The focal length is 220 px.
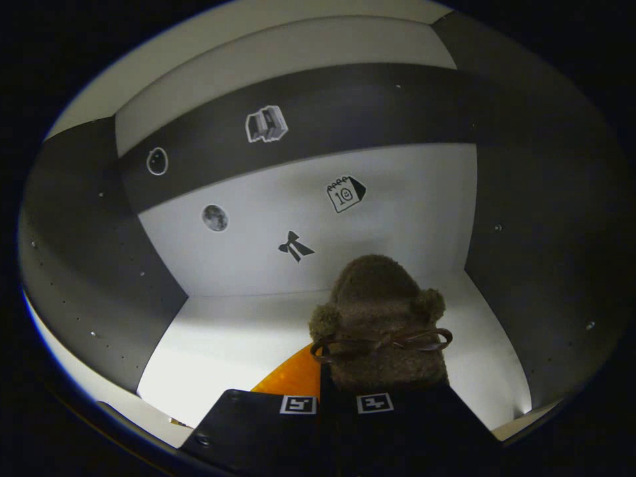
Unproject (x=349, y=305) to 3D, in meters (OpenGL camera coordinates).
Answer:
(0.018, -0.045, -0.118)

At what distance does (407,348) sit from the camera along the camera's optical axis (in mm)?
85

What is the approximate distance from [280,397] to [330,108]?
25.8cm

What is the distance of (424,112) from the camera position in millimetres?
171

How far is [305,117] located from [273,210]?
0.13 m

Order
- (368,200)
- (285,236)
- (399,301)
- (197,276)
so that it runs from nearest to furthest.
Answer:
1. (399,301)
2. (368,200)
3. (285,236)
4. (197,276)

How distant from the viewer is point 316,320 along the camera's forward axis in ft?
0.34

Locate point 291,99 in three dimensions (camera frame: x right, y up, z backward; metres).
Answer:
(-0.031, 0.168, -0.180)

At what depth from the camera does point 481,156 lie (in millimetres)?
172

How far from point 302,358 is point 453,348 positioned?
0.574ft

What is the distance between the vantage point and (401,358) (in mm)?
81

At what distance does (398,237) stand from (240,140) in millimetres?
233

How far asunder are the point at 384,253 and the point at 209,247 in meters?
0.25

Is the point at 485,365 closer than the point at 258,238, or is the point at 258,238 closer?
the point at 485,365

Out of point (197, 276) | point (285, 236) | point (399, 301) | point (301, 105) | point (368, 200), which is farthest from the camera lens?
point (197, 276)

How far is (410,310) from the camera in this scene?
106 mm

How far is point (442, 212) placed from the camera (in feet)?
0.75

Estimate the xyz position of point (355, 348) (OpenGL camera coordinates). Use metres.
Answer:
(0.018, -0.062, -0.092)

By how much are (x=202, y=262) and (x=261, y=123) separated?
24.8cm

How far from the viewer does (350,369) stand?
0.272 feet

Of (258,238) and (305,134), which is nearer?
(305,134)

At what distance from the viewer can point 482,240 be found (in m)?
0.21

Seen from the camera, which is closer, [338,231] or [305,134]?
[305,134]
